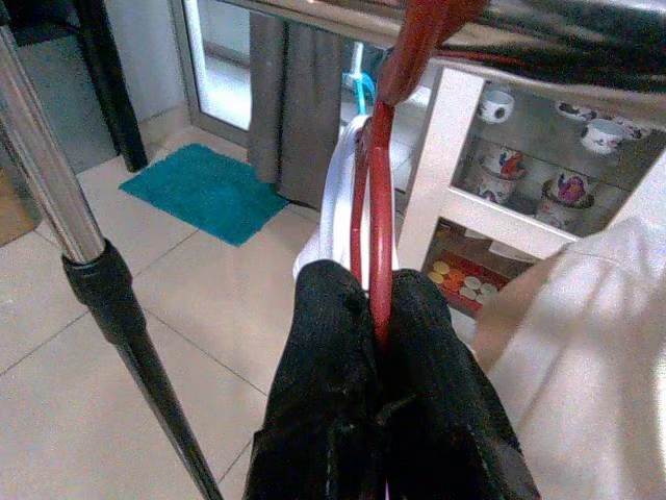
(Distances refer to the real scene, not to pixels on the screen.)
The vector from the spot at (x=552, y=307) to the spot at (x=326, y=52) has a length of 79.8 cm.
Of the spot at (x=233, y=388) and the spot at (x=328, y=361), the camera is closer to the spot at (x=328, y=361).
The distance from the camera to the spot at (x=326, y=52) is 90.7 cm.
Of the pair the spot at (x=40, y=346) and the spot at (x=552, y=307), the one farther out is the spot at (x=40, y=346).
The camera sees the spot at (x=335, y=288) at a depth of 7.6 cm.
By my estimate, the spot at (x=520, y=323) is 28.1 cm from the camera.
